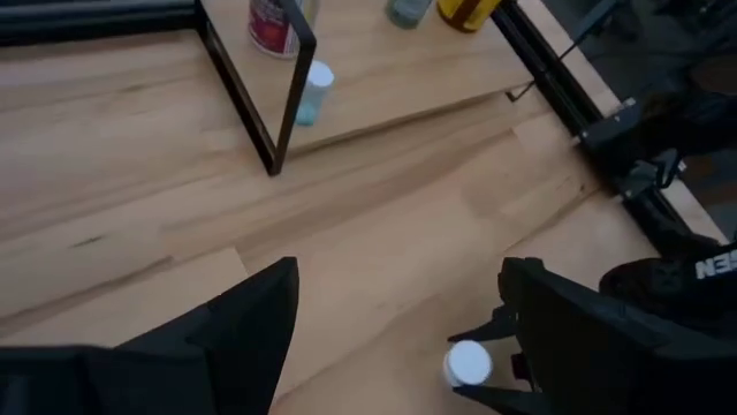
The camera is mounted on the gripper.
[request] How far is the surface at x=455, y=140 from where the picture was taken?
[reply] Around 495 mm.
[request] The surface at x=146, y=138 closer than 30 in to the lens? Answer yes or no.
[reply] yes
